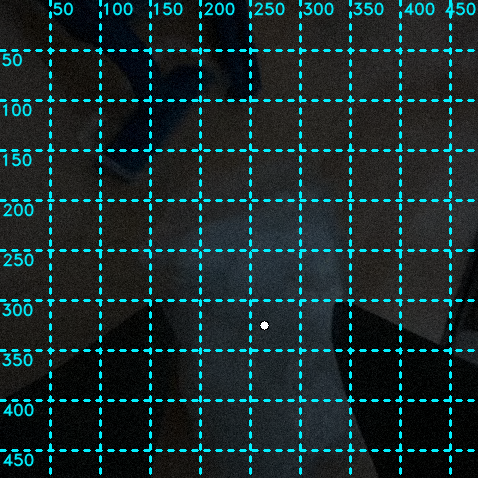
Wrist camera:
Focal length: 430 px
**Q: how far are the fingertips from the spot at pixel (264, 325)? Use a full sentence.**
The gap from the gripper tips to the spot at pixel (264, 325) is around 6 mm.

